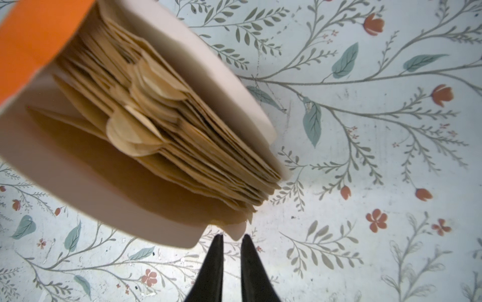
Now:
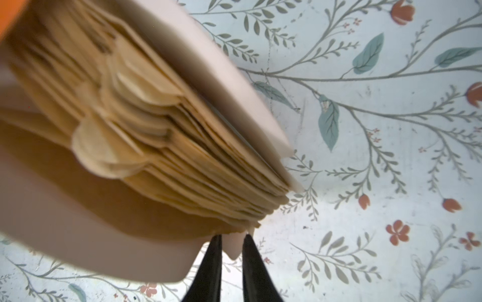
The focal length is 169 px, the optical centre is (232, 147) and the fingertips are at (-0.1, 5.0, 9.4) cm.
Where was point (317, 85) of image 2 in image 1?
[301, 89]
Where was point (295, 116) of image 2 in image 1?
[282, 116]
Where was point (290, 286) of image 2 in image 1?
[280, 273]
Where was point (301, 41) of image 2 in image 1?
[286, 50]
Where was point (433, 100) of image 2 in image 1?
[403, 101]
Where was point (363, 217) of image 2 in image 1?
[345, 206]
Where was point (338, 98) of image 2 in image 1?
[319, 99]
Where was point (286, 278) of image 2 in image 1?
[276, 265]
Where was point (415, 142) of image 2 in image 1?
[389, 138]
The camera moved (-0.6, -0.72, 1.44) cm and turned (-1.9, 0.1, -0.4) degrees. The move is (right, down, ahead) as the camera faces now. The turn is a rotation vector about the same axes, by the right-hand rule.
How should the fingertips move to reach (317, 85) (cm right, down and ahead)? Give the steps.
In image 1: (301, 89)
Lens distortion: small
Corrected for the turn = (301, 89) rotated by (1.9, -0.1, 0.4) degrees = (302, 83)
Shift in x = 302 - 317 = -15 px
Pixels from centre = 302 - 232 = 70 px
Depth = (focal length * move right - pixels from centre * move ahead) / shift = (169 * (-0.6) - 70 * 1.44) / (-15) = (-101.4 - 100.8) / (-15) = -202.2 / (-15) = 13.5 cm
Right of the camera ~ 6.8 cm
Down from the camera ~ -4.6 cm
Offset = (right, down, depth) - fingertips = (6.8, -4.6, 13.5) - (-0.1, 5.0, 9.4) = (6.9, -9.6, 4.1) cm
Would closing now pinch that exact spot? no
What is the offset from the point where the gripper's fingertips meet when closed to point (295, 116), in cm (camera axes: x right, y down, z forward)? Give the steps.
In image 1: (282, 116)
Lens distortion: small
Corrected for the turn = (282, 116) rotated by (1.9, -0.1, 0.4) degrees = (282, 111)
Shift in x = 282 - 295 = -13 px
Pixels from centre = 282 - 232 = 50 px
Depth = (focal length * move right - pixels from centre * move ahead) / shift = (169 * (-0.6) - 50 * 1.44) / (-13) = (-101.4 - 72) / (-13) = -173.4 / (-13) = 13.3 cm
Right of the camera ~ 4.9 cm
Down from the camera ~ -2.3 cm
Offset = (right, down, depth) - fingertips = (4.9, -2.3, 13.3) - (-0.1, 5.0, 9.4) = (5.0, -7.3, 3.9) cm
Would closing now pinch that exact spot? no
